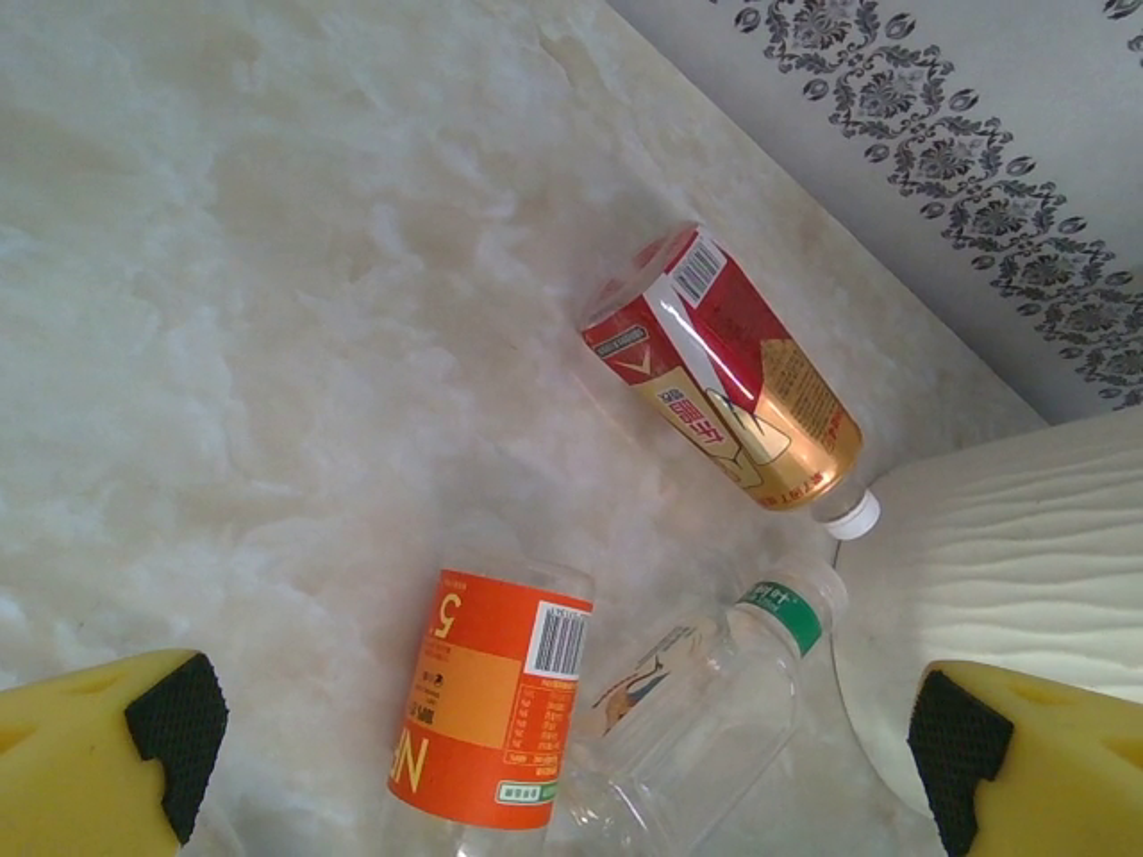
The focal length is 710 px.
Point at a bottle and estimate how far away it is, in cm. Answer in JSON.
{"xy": [688, 727], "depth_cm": 27.4}
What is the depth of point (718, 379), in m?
0.309
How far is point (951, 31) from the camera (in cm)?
37.0
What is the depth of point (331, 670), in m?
0.259
